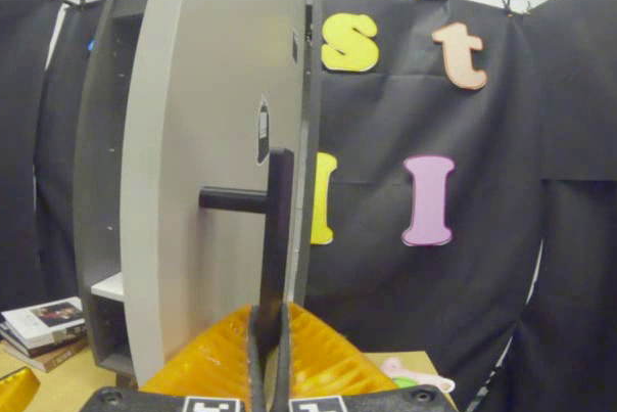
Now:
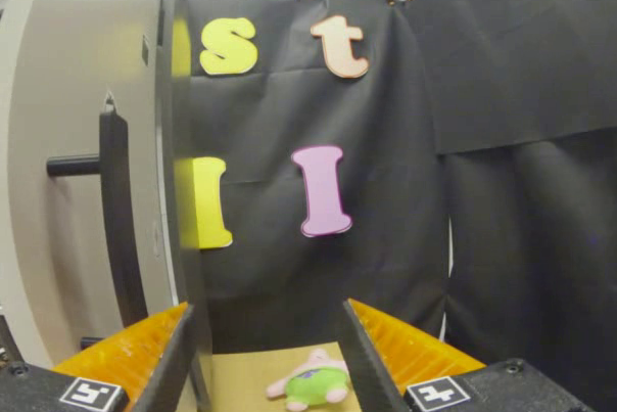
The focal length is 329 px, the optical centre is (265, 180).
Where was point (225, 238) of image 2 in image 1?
[326, 236]
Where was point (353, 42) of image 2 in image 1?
[473, 52]
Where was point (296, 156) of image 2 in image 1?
[409, 164]
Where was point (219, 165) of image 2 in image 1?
[331, 162]
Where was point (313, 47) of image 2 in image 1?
[433, 53]
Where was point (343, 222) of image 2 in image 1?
[443, 235]
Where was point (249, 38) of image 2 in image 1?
[371, 36]
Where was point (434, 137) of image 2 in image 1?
[540, 160]
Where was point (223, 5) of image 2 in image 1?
[344, 0]
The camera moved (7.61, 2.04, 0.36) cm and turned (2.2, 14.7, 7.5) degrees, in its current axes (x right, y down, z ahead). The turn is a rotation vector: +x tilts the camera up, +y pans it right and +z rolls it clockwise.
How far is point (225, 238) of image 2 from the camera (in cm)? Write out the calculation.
Match in image 1: (326, 236)
Lens distortion: too large to triangulate
Depth ≈ 92.2 cm
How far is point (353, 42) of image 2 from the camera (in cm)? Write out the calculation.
Match in image 1: (473, 52)
Lens distortion: too large to triangulate
Depth ≈ 99.8 cm
